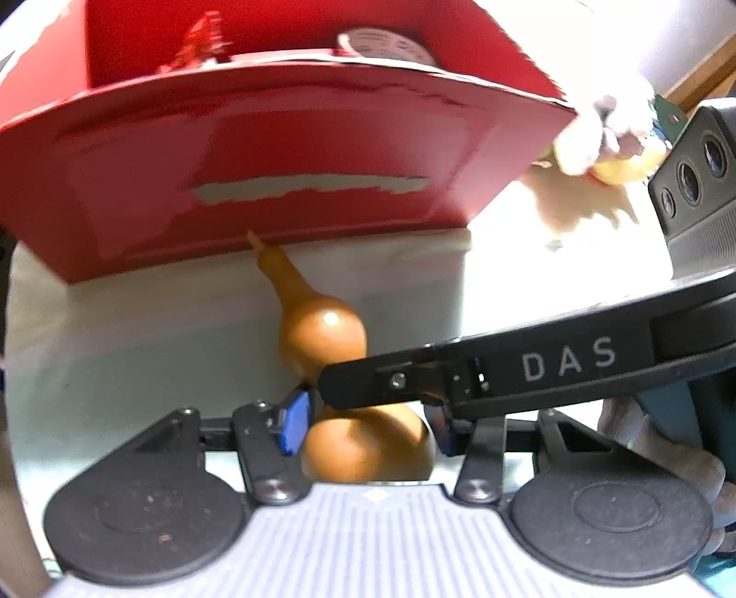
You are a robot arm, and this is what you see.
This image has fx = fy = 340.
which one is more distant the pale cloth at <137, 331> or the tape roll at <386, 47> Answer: The tape roll.
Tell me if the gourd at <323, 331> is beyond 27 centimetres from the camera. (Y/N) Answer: N.
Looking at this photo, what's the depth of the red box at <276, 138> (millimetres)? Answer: 114 millimetres.
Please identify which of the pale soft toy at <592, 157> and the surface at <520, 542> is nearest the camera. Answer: The surface at <520, 542>.
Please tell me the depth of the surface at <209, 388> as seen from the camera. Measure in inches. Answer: 6.2 inches.
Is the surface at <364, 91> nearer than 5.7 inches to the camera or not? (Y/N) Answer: Y.
